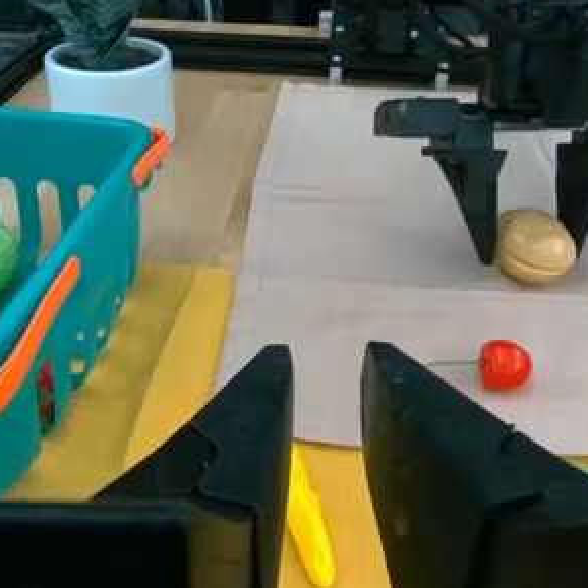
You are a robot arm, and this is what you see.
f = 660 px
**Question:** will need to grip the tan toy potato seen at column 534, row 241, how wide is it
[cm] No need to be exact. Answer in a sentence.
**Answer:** Edge to edge, the tan toy potato seen at column 534, row 241 spans 4 cm.

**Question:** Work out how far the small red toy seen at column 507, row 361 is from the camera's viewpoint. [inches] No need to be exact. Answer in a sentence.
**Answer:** The distance from the camera to the small red toy seen at column 507, row 361 is 12 in.

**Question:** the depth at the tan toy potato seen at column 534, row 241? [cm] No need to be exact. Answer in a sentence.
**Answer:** The camera is separated from the tan toy potato seen at column 534, row 241 by 38 cm.

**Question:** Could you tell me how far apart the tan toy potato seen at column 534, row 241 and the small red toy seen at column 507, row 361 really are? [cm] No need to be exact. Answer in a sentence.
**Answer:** Measured point to point, the tan toy potato seen at column 534, row 241 and the small red toy seen at column 507, row 361 are 10 cm apart.

